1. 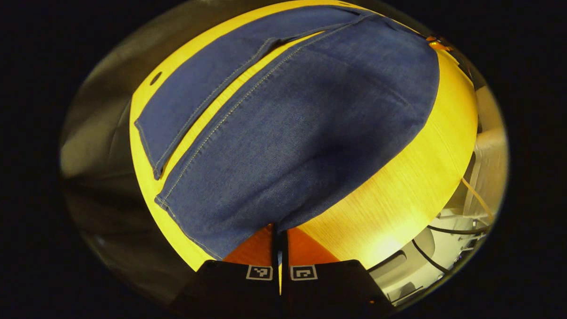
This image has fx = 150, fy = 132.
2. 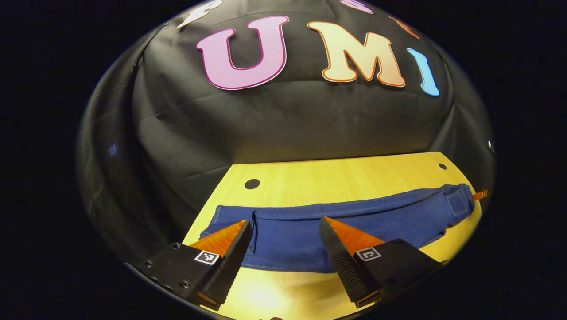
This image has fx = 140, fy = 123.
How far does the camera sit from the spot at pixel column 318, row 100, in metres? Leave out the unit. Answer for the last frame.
0.392
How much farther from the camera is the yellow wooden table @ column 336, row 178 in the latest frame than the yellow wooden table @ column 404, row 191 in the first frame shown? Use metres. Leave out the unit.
0.343
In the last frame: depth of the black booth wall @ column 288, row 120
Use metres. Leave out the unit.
0.453
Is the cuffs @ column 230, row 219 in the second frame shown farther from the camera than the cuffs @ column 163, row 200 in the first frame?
yes
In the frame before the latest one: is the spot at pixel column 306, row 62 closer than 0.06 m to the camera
no
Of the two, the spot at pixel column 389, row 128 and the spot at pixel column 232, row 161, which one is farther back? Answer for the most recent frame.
spot at pixel column 232, row 161
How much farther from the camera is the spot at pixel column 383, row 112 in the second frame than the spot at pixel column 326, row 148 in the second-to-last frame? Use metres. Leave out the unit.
0.249
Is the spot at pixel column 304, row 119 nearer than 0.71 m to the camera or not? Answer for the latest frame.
yes
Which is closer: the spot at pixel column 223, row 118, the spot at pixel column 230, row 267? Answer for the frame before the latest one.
spot at pixel column 230, row 267
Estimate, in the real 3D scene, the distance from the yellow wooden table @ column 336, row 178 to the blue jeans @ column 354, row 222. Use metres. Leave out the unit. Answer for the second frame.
0.204
